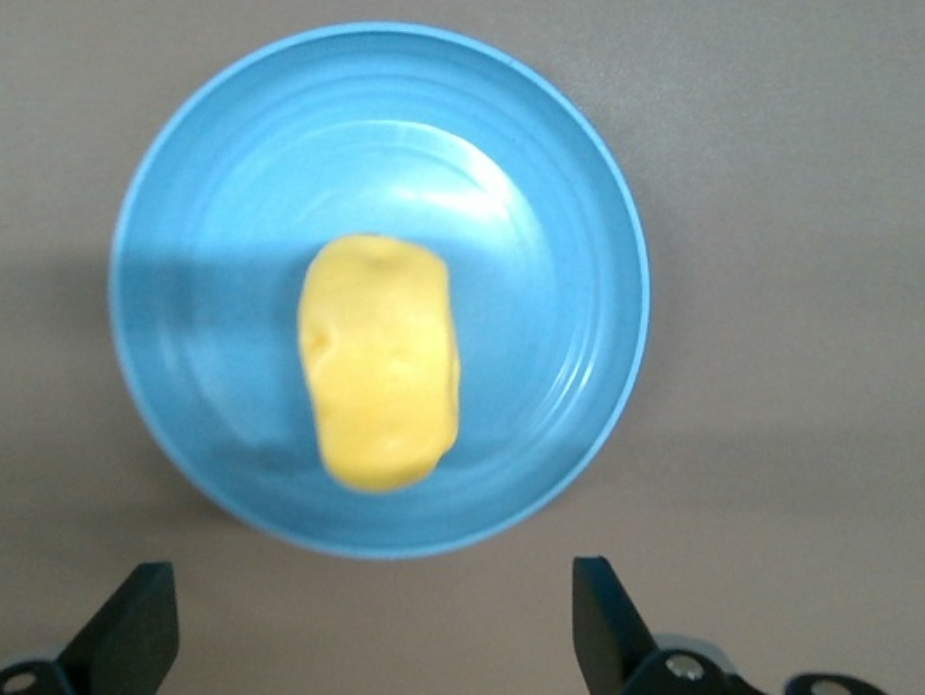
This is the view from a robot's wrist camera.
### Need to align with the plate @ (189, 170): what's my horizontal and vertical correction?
left: 0.073 m, up: 0.108 m

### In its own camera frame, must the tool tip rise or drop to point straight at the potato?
up

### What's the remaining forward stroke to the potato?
0.063 m

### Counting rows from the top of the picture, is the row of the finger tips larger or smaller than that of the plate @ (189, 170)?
larger

